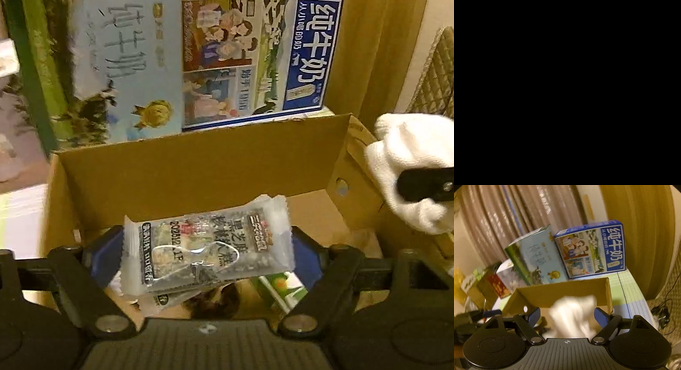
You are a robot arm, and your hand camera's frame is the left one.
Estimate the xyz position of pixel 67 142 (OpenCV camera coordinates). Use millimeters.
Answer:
(-213, -53, 389)

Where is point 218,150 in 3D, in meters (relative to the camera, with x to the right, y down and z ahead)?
(-0.008, -0.035, 0.331)

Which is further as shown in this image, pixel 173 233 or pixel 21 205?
pixel 21 205

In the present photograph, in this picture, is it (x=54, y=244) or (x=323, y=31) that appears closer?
(x=54, y=244)

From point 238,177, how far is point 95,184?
0.161 m

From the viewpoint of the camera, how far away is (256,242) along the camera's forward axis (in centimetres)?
14.6

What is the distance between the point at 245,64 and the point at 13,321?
477mm

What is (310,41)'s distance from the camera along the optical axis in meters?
0.481

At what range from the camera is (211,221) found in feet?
0.496

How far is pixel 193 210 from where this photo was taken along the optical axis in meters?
0.391

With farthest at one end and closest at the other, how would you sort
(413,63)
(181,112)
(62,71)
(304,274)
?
(413,63) → (181,112) → (62,71) → (304,274)

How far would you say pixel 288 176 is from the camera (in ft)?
1.296

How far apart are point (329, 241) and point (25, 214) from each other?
40.0 cm

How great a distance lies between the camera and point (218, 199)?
0.388 m

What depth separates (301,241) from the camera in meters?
0.127

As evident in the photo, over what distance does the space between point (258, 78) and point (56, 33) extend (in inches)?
12.54

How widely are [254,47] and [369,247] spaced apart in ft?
1.071

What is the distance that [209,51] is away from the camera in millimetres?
436

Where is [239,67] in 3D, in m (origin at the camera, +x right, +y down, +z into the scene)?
(0.020, -0.180, 0.471)

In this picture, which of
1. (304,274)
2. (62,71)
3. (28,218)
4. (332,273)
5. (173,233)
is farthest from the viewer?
(28,218)

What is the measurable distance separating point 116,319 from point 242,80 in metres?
0.472

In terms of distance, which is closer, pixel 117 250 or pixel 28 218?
pixel 117 250

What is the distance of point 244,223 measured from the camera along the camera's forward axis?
151 mm
